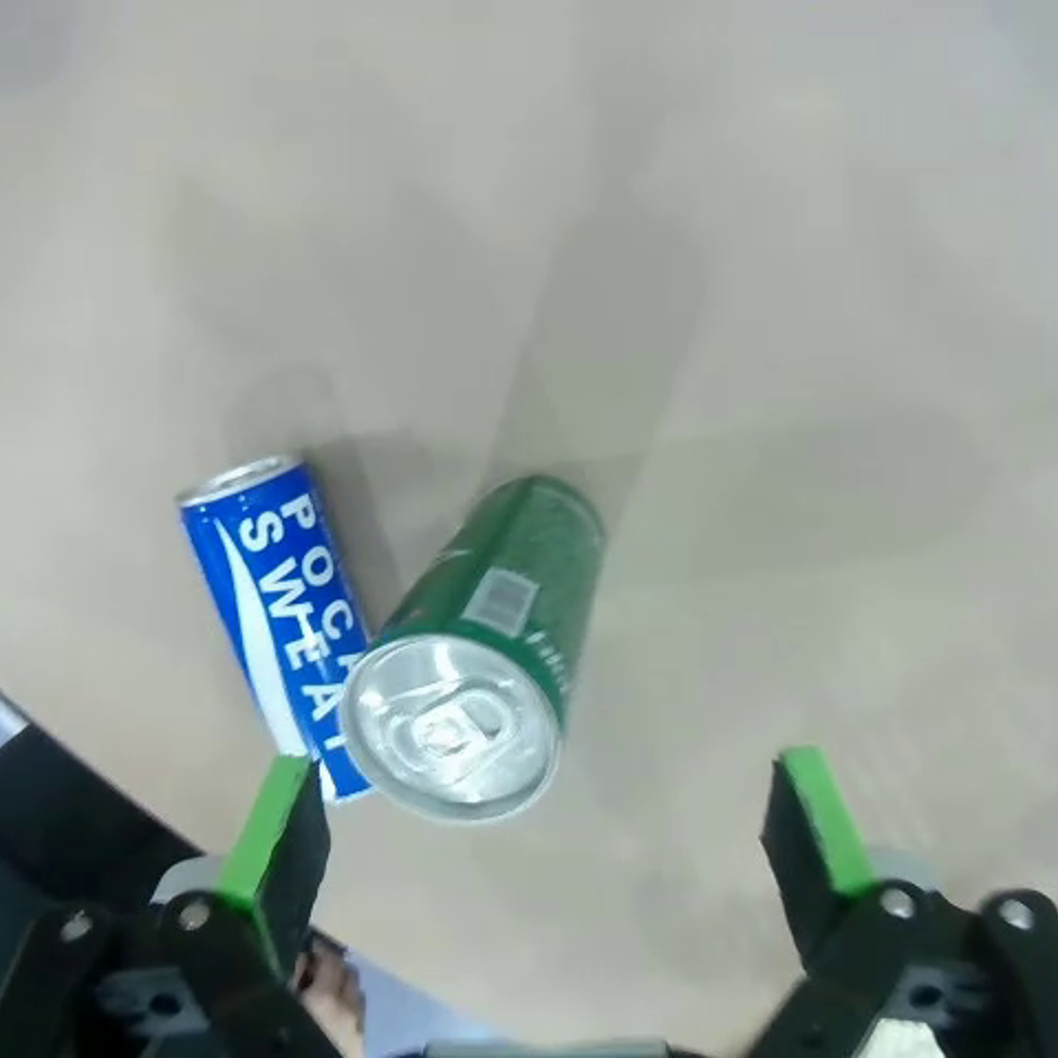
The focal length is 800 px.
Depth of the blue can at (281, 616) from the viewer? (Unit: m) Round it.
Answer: 0.28
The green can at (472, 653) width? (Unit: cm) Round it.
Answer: 5
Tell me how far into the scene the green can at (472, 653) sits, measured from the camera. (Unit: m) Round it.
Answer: 0.17
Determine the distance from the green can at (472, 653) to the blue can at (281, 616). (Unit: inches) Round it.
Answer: 5
